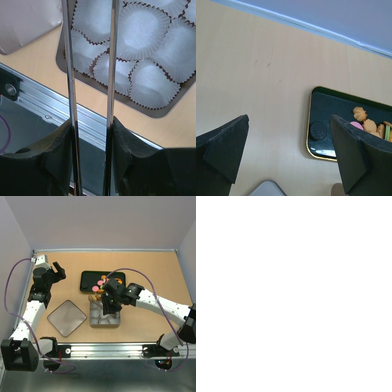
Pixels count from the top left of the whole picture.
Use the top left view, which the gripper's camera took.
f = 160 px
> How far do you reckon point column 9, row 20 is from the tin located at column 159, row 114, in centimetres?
32.0cm
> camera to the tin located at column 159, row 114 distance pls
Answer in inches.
10.9in
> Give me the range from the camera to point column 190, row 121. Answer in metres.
0.279m
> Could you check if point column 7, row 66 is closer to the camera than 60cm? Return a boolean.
true
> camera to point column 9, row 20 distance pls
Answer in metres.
0.297m
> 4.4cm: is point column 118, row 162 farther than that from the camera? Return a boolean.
true
